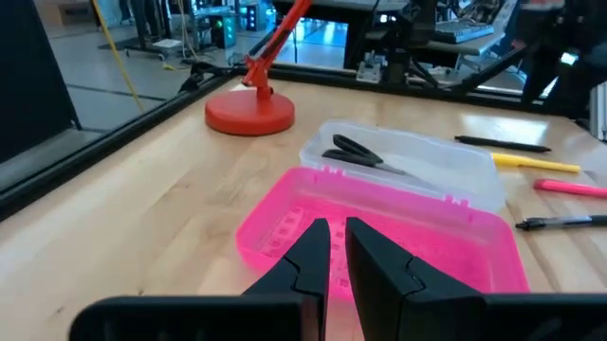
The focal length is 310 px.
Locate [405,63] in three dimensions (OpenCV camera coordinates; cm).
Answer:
(21.7, -24.0, 66.8)

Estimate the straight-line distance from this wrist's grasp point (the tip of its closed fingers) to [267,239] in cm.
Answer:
18.6

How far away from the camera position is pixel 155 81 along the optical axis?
3168 mm

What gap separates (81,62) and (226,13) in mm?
1873

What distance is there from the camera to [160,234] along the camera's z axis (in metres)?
0.287

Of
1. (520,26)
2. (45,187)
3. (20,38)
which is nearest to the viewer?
(45,187)

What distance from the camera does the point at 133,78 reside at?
10.592ft

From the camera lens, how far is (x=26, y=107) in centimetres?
187.4

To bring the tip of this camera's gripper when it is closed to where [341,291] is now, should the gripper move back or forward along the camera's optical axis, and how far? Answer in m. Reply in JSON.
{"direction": "forward", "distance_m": 0.130}

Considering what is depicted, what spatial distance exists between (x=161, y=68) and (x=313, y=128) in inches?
146.44

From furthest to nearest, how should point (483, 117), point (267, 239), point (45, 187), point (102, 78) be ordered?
point (102, 78) → point (483, 117) → point (45, 187) → point (267, 239)

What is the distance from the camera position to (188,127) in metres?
0.481

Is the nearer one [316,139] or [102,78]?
[316,139]

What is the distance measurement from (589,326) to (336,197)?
0.294m

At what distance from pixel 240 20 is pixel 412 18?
4.644 meters

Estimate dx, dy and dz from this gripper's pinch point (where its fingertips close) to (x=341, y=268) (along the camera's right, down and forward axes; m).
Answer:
(0.020, 0.061, 0.149)

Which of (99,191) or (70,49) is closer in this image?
(99,191)

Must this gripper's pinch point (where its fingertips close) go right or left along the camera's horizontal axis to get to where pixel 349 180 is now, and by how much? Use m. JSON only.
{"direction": "right", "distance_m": 0.034}

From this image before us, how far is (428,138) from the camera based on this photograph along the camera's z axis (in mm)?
401

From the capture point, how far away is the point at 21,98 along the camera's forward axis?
1.844 m

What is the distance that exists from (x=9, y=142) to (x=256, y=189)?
2.243 meters

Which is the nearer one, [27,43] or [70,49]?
[27,43]

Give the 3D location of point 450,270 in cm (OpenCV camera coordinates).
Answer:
(12.5, 8.4, 26.5)

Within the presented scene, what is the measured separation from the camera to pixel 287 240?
0.935 ft

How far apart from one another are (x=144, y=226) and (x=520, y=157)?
49.1 cm

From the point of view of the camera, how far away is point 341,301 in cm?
23.6

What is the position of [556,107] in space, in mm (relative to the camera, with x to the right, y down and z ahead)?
(519, -138, 630)
